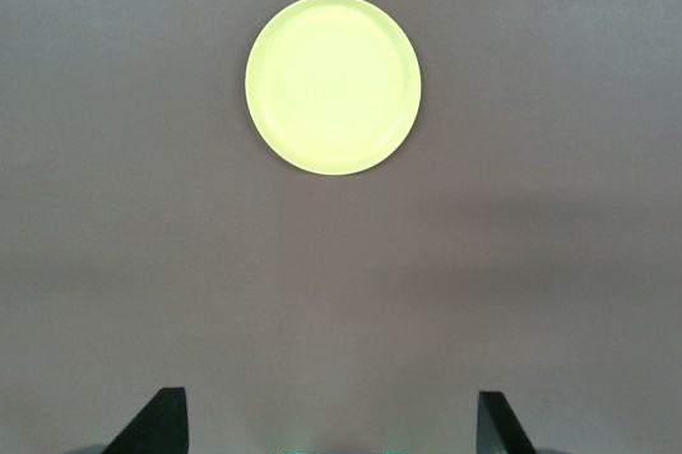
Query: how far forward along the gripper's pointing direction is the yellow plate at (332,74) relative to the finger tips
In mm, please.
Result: Roughly 386 millimetres.
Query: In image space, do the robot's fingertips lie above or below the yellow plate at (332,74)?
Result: Below.
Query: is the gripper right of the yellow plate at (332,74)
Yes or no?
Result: yes
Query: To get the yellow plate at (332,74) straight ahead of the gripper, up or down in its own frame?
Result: Up.
